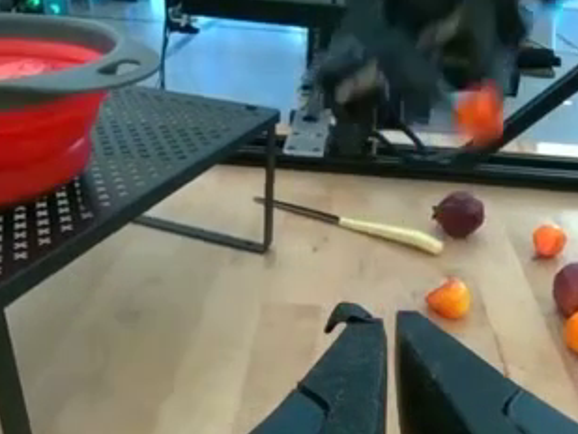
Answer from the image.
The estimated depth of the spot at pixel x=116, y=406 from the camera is 392 millimeters.
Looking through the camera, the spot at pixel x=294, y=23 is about 1129 millimeters away.
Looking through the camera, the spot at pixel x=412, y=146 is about 776 millimeters away.
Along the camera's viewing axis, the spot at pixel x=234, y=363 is 433 millimeters out.
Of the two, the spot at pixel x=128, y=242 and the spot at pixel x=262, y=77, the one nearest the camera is the spot at pixel x=128, y=242.
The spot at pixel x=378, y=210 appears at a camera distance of 657 millimeters.
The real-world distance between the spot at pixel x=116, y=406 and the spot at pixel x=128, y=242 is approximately 215 millimeters.
